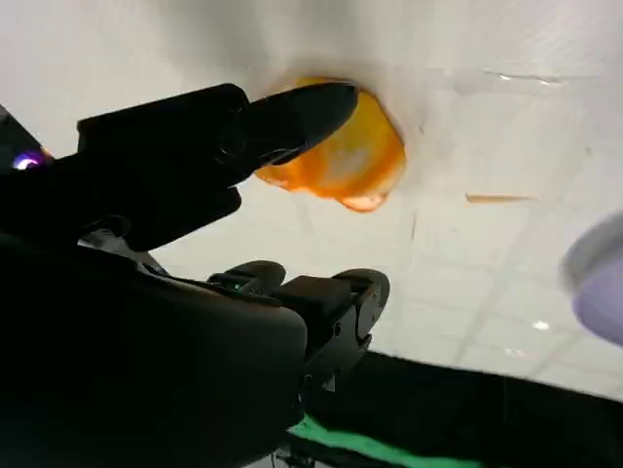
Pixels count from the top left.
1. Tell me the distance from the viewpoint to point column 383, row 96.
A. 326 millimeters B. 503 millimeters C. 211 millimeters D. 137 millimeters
C
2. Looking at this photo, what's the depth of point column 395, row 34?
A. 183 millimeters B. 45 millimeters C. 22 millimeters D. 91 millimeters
A
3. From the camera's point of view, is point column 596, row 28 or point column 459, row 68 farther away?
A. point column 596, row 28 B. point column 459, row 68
B
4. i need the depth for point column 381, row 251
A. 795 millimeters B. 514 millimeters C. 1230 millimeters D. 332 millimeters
D
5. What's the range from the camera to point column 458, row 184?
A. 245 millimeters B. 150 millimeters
A
